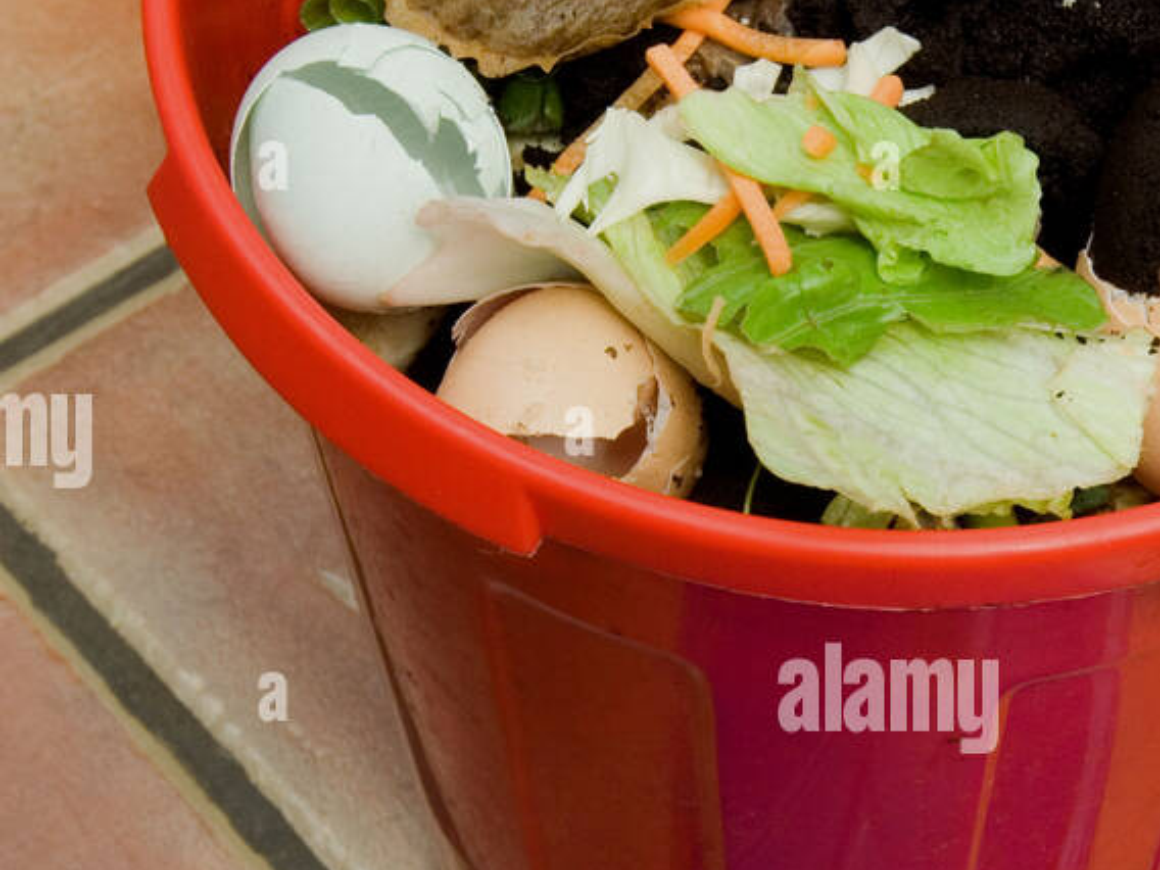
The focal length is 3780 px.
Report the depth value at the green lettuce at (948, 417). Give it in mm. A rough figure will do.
approximately 533 mm
